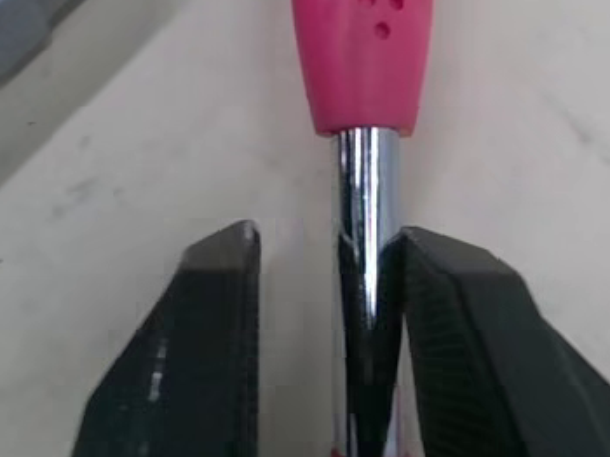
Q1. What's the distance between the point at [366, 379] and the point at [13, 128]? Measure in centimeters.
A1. Approximately 7 cm

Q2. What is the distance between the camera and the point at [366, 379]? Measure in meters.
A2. Approximately 0.09 m

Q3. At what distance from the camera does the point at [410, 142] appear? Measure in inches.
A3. Approximately 4 in

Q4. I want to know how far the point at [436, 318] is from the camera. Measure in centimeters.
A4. Approximately 8 cm

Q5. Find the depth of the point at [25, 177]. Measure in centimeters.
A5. Approximately 10 cm

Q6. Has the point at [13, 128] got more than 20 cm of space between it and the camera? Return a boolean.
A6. False

